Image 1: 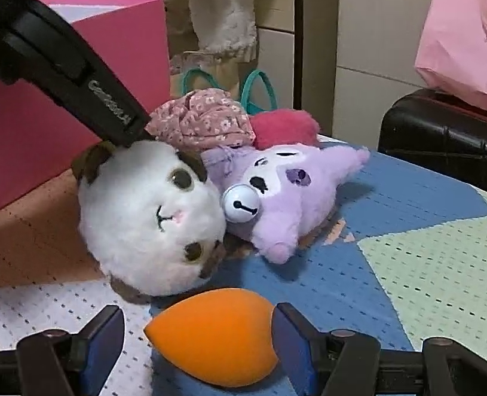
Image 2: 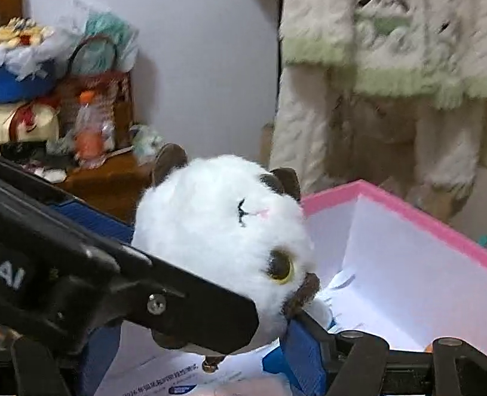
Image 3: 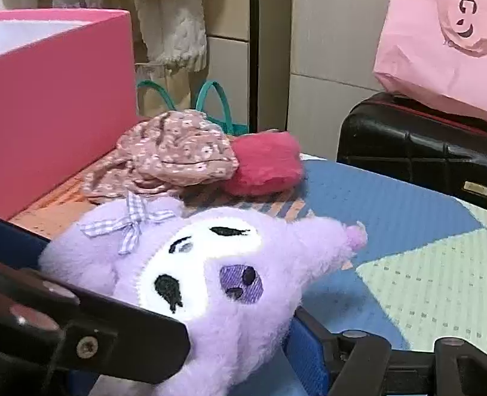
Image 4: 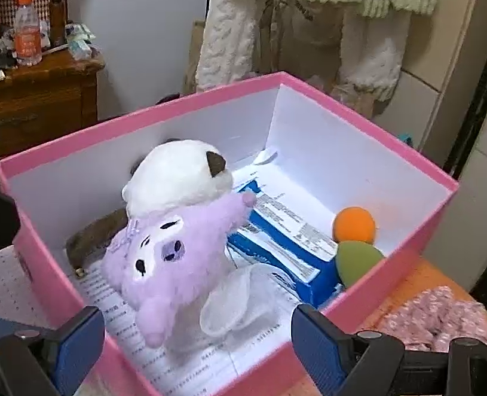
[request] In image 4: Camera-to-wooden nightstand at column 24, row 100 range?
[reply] The camera sees the wooden nightstand at column 24, row 100 at a depth of 95.0 cm.
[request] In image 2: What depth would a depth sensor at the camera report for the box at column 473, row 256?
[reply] The depth at the box at column 473, row 256 is 29.1 cm.
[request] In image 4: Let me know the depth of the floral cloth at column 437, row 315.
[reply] Seen from the camera, the floral cloth at column 437, row 315 lies at a depth of 32.8 cm.
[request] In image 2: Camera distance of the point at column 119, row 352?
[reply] From the lens, the point at column 119, row 352 is about 28.1 cm away.
